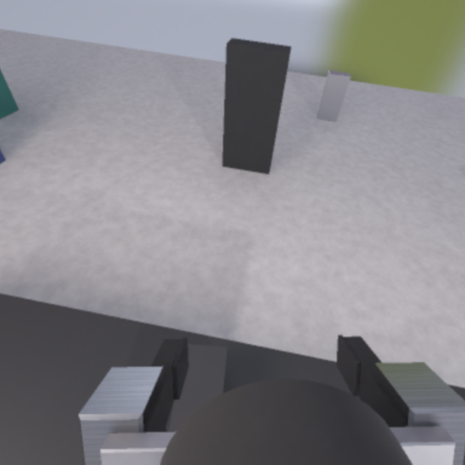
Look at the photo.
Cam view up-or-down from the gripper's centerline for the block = Down
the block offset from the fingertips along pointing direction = 8.7 in
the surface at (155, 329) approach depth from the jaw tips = 13.7 in
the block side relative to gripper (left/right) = Left
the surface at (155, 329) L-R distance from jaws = Left 6.4 in
